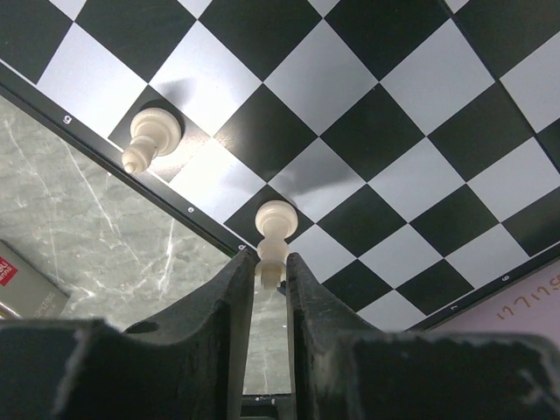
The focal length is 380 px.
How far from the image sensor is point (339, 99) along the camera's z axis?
148 millimetres

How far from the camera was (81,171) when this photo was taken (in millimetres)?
189

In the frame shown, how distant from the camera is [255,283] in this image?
228 millimetres

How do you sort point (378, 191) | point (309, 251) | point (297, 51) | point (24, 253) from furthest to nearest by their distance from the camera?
point (24, 253)
point (309, 251)
point (378, 191)
point (297, 51)

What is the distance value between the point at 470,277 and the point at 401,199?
0.221 feet

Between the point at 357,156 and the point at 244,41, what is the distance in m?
0.065

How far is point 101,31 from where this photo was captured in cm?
13.7

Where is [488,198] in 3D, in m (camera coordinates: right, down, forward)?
(0.096, -0.005, 0.172)

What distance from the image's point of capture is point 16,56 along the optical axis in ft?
0.470

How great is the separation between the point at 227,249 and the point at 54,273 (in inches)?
4.59

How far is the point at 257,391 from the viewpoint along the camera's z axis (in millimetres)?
294

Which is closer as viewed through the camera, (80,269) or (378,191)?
(378,191)

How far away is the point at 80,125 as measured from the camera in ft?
0.517

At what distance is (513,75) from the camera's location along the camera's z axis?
14.1cm

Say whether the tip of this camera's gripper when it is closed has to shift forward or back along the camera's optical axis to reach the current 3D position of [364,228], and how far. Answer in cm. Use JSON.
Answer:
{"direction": "forward", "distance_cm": 3.4}

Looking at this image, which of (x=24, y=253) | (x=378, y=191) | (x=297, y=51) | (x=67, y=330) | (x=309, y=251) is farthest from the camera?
(x=24, y=253)

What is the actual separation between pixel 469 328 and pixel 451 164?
110mm

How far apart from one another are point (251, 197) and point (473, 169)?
0.099 m

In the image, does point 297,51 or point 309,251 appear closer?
point 297,51

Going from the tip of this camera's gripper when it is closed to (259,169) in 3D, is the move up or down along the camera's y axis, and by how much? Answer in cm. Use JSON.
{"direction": "up", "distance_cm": 3.6}

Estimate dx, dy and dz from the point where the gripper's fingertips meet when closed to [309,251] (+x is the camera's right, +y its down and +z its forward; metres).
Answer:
(0.019, 0.003, 0.043)

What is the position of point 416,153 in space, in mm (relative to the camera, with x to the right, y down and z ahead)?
(58, -24, 161)

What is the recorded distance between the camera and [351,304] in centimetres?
21.4

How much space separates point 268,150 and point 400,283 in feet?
0.341

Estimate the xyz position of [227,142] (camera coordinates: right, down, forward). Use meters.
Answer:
(-0.022, -0.029, 0.160)

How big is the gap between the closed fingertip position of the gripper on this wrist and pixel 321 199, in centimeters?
4.2

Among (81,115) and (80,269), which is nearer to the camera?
(81,115)
